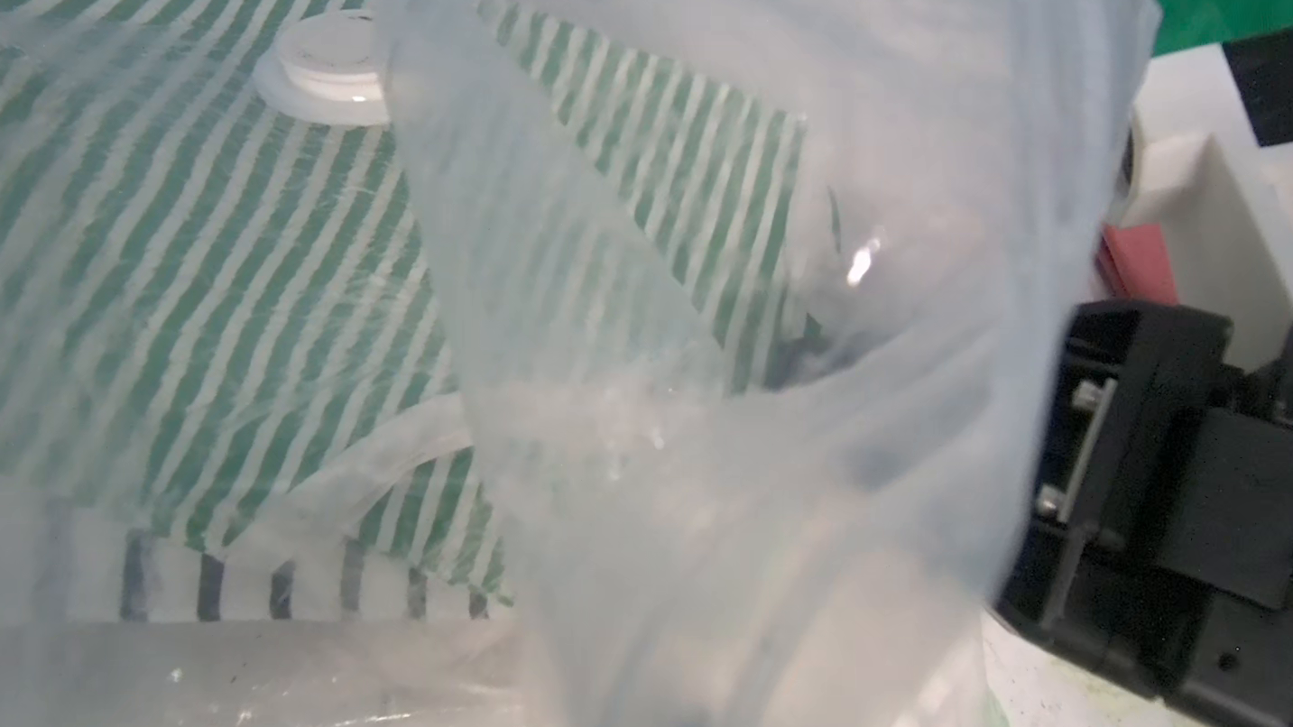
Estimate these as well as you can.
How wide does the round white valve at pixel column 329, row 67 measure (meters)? Approx. 0.046m
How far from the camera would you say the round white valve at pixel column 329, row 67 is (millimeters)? Approx. 228mm
